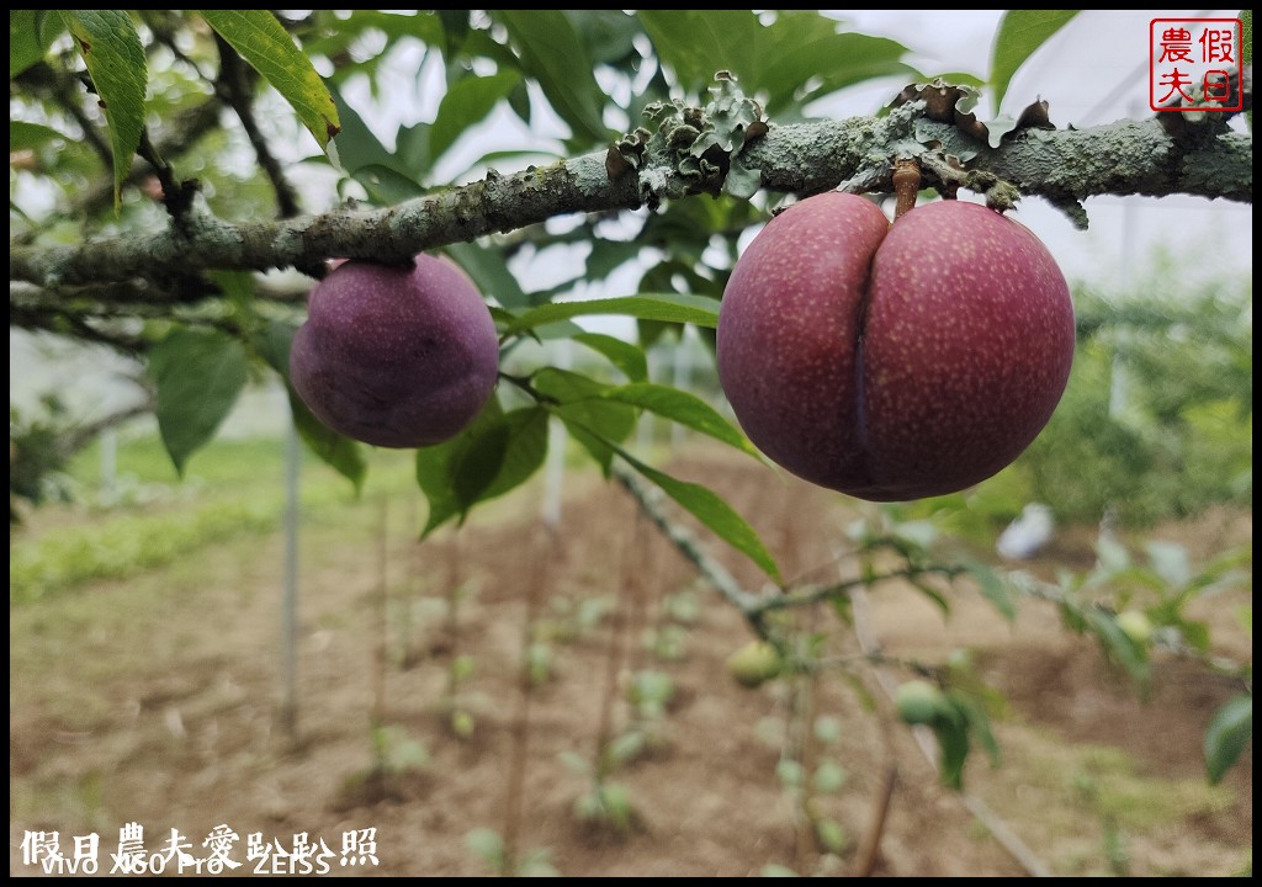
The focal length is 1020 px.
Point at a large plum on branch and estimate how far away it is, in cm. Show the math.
Pixel: (895, 344)
Endpoints: (719, 344), (1071, 344)
Apparent size = 1071 - 719 = 352 px
Physical size ≈ 5.4 cm
Distance = focal length · physical size / apparent size = 1020 · 5.4 / 352 = 15.6 cm
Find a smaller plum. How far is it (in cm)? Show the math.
Pixel: (396, 351)
Endpoints: (290, 359), (496, 346)
Apparent size = √((496 - 290)² + (359 - 346)²) = 206 px
Physical size ≈ 4.3 cm
Distance = focal length · physical size / apparent size = 1020 · 4.3 / 206 = 21.3 cm
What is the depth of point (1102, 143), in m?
0.147
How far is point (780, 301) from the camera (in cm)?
15.7
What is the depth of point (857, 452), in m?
0.163
